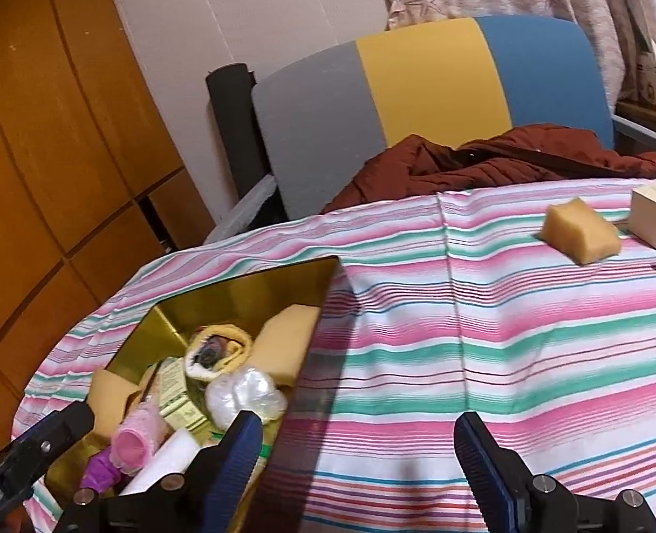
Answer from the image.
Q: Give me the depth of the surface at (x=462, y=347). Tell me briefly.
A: About 0.214 m.
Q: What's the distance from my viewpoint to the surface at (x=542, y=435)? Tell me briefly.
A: Close to 0.140 m.
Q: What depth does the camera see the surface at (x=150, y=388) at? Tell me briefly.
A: Estimated at 0.285 m.
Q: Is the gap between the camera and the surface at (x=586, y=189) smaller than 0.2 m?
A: No.
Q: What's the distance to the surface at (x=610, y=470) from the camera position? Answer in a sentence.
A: It's roughly 0.100 m from the lens.
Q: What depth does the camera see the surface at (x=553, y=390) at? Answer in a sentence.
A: I'd say 0.158 m.
